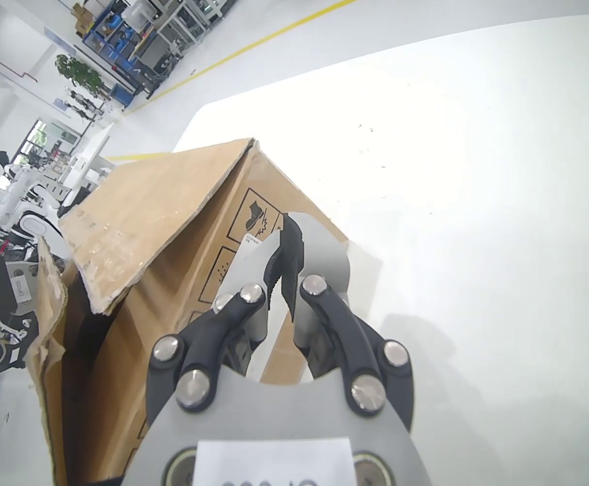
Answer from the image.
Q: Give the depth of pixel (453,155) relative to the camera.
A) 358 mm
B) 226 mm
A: B
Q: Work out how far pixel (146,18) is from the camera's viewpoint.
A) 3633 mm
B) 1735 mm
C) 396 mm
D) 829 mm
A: A
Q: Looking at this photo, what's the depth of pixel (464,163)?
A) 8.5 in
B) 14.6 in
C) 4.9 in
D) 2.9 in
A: A
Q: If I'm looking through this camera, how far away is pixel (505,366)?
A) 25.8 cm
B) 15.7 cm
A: B
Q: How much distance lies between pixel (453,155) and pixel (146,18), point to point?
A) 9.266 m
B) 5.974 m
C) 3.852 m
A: B
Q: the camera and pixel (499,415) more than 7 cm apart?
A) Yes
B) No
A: A
